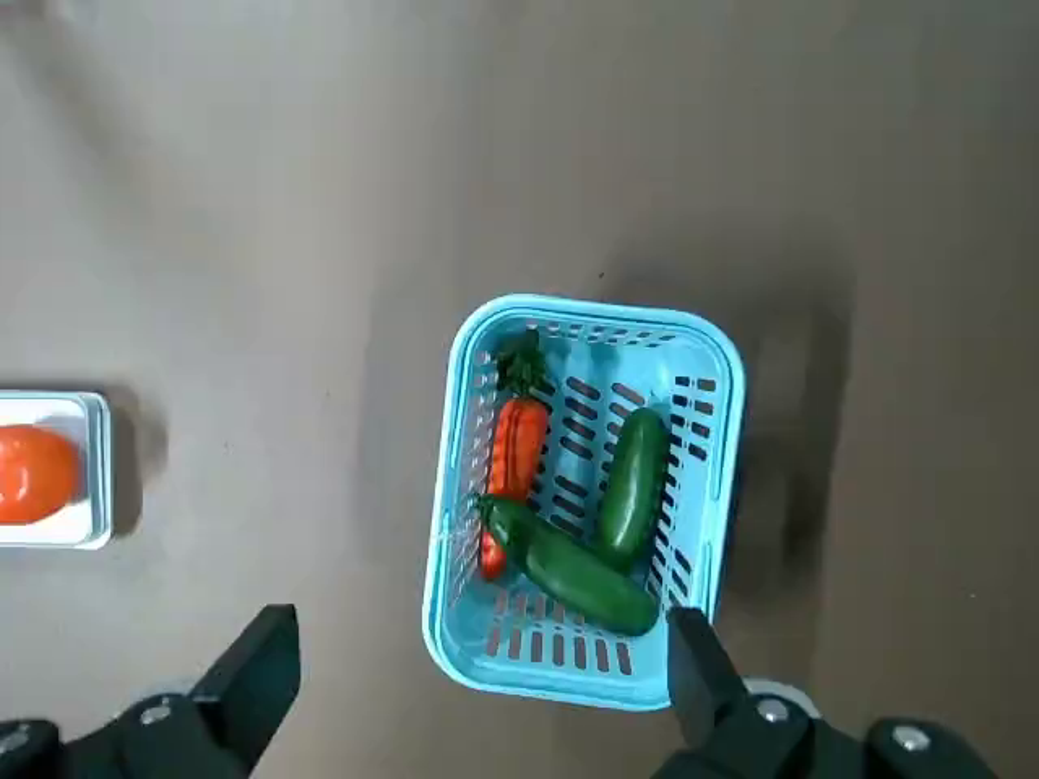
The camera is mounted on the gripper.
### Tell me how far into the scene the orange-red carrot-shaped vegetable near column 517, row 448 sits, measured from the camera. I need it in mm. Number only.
540

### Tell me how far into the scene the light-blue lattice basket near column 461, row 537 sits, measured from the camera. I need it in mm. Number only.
487

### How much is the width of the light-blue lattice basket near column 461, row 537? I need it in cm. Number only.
20.0

